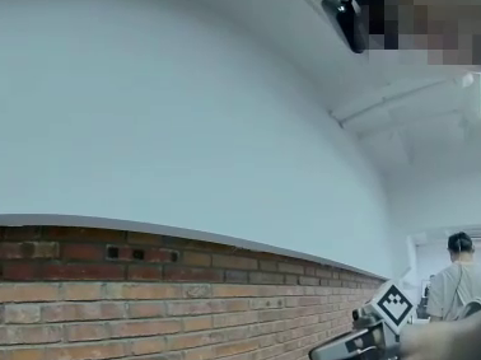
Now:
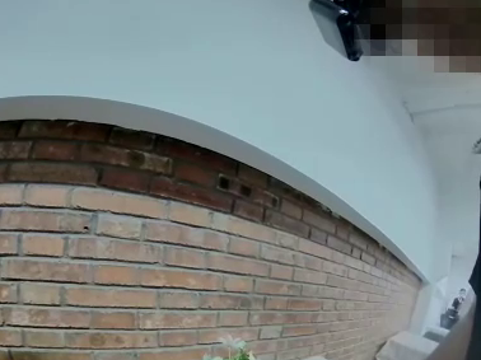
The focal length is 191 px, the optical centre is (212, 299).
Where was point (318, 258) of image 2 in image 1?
[242, 298]
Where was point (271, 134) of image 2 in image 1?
[136, 199]
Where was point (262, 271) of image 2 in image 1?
[173, 328]
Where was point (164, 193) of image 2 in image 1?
[56, 277]
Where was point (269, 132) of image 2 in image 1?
[133, 199]
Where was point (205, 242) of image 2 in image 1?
[103, 313]
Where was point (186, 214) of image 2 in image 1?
[79, 291]
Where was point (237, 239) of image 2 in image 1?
[137, 303]
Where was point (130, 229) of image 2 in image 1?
[31, 315]
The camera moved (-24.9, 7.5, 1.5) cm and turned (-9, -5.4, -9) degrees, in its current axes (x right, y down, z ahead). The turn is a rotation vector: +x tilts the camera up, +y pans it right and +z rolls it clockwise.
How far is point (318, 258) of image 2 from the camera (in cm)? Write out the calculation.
In image 1: (242, 298)
Lens distortion: too large to triangulate
Depth by eye ≈ 75.4 cm
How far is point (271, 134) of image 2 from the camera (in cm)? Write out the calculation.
In image 1: (136, 199)
Lens distortion: too large to triangulate
Depth by eye ≈ 37.8 cm
